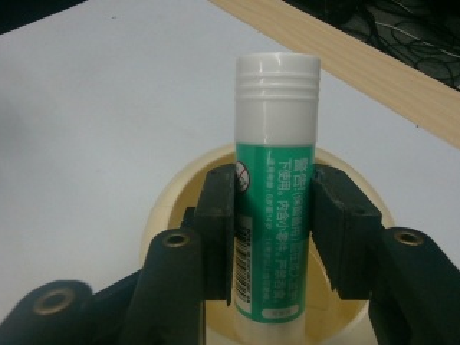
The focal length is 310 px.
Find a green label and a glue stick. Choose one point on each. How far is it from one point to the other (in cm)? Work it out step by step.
Green label: at (273, 168), depth ≈ 8.7 cm
Glue stick: at (278, 75), depth ≈ 8.3 cm
Offset in the image plane ≈ 2.5 cm
Depth offset = 8.7 - 8.3 = 0.4 cm
Total distance = sqrt(offset in the image plane^2 + depth offset^2) = sqrt(2.5^2 + 0.4^2) = 2.5 cm
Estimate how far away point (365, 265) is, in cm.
7.5
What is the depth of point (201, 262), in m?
0.065
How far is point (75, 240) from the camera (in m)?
0.218
